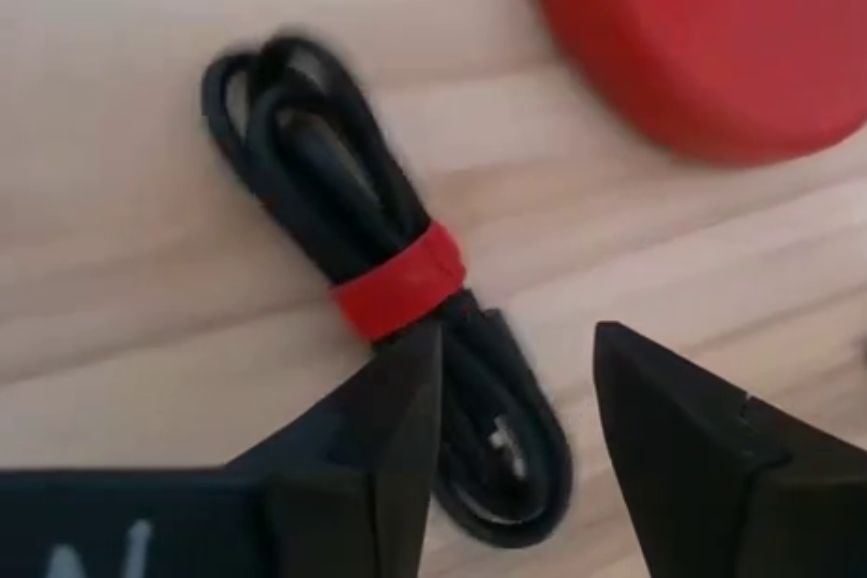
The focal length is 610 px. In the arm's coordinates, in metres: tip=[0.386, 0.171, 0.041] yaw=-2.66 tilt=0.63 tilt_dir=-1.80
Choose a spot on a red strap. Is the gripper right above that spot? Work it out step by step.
Red strap: at (390, 297)
Going straight down, the gripper lands at: (457, 347)
Offset right in the picture: about -0.017 m
Offset up in the picture: about 0.011 m
Picture right, in the arm's axes = (cos(yaw), sin(yaw)) = (cos(-2.66), sin(-2.66)) = (-0.886, -0.463)
Picture up, in the arm's axes = (-sin(yaw), cos(yaw)) = (0.463, -0.886)
Move = offset right * picture right + offset up * picture up = -0.017 * (-0.886, -0.463) + 0.011 * (0.463, -0.886) = (0.020, -0.002) m
Target = tip + move = (0.386, 0.171) + (0.020, -0.002) = (0.406, 0.169) m
Length of the move = sqrt(0.020^2 + (-0.002)^2) = 0.02010 m
Lined up (within 0.02 m)? 0.02010 >= 0.02, so no
